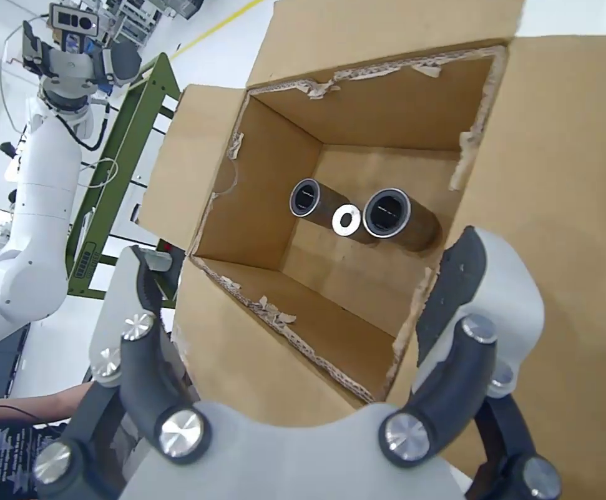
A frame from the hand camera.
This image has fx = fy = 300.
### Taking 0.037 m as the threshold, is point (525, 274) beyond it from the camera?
Yes.

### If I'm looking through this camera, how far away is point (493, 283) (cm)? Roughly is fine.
Point (493, 283) sits about 8 cm away.

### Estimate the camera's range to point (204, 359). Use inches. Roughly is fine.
13 in or so.

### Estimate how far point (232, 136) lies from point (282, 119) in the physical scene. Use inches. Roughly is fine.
About 3 in apart.

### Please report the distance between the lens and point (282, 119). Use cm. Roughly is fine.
Around 41 cm.

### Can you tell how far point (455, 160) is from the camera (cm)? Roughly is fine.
I'd say 32 cm.

